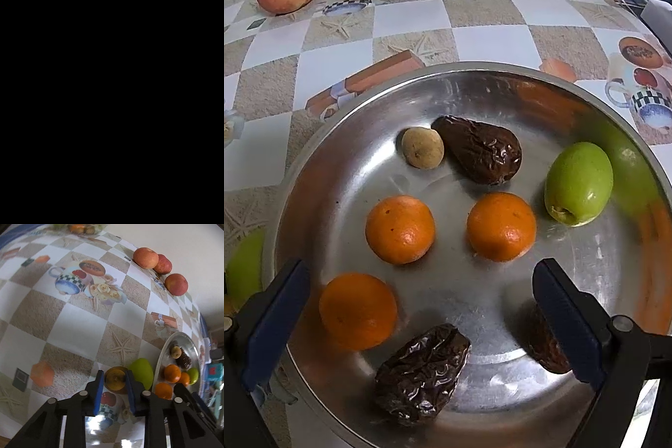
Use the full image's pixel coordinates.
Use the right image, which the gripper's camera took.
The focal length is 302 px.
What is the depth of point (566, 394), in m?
0.116
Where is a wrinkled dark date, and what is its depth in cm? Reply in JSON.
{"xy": [421, 374], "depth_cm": 11.2}
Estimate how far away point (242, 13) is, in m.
0.300
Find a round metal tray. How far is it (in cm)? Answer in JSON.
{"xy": [662, 186], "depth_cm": 13.2}
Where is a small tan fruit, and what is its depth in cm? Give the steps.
Pixel: (422, 147)
Endpoints: (401, 147), (443, 147)
Size in pixels = 443 - 401 = 42 px
Real size ~ 2.5 cm
Distance from the camera = focal length * real size / size in pixels = 302 * 2.5 / 42 = 18.0 cm
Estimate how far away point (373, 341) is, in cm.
12.3
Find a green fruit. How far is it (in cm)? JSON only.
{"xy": [577, 183], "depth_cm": 13.6}
